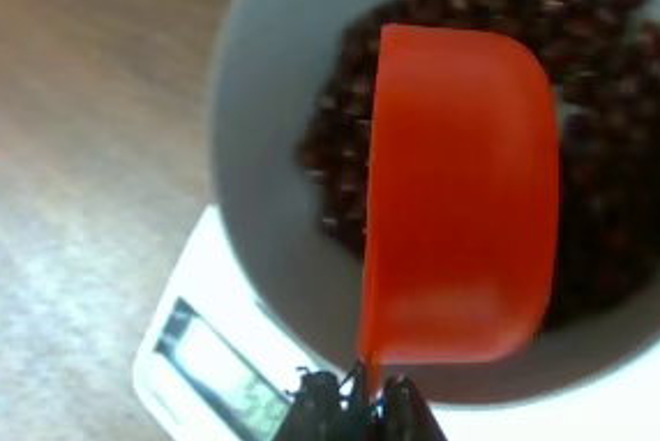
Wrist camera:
What's the distance to the orange scoop from the camera position?

It's 10.8 centimeters away.

Sanity check: how long is the orange scoop really?

Somewhere around 5.1 centimeters.

What width must the gripper clear to close on the orange scoop?

Somewhere near 2.8 centimeters.

